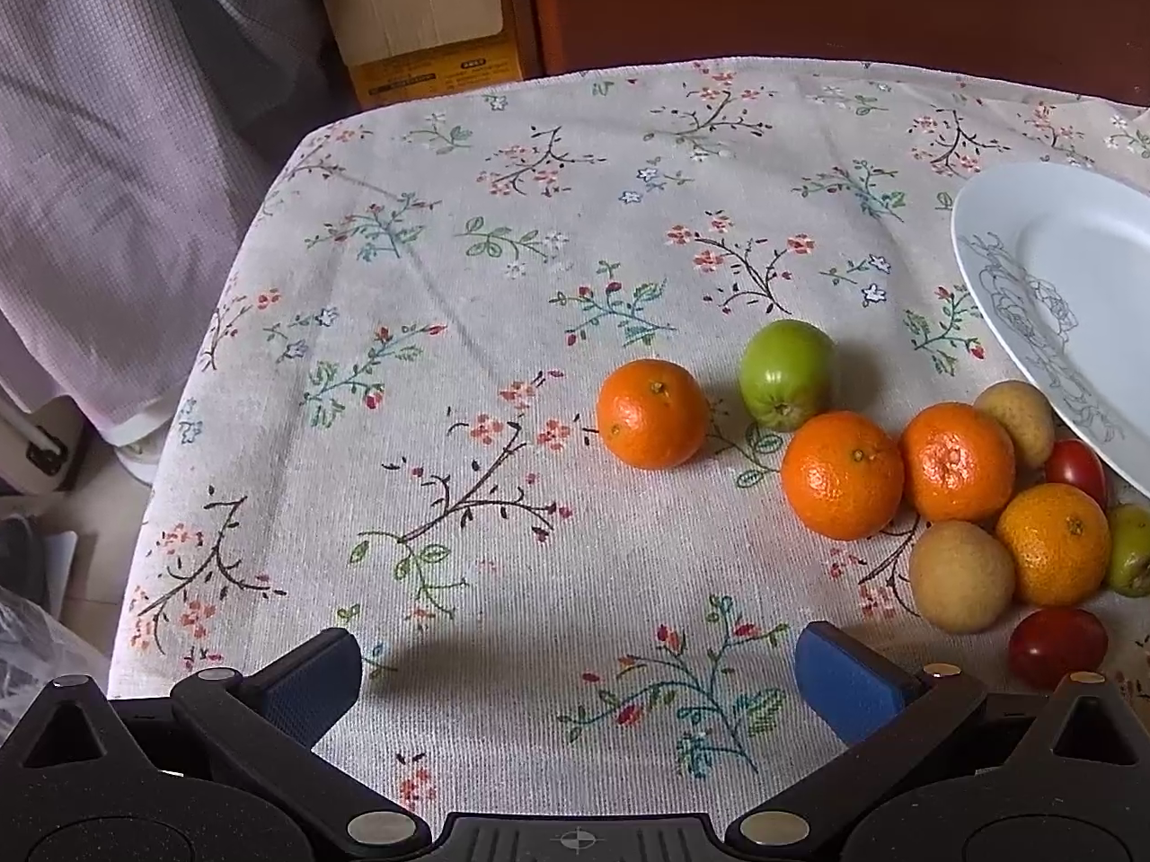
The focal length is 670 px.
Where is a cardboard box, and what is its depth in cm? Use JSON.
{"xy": [421, 21], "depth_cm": 38.1}
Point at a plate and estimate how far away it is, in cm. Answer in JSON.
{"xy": [1145, 363], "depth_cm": 18.7}
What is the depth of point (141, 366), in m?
0.449
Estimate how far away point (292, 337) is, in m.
0.227
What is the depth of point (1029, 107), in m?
0.294
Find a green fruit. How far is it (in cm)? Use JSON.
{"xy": [787, 375], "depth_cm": 17.2}
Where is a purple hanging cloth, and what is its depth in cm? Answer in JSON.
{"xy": [66, 147], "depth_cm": 31.6}
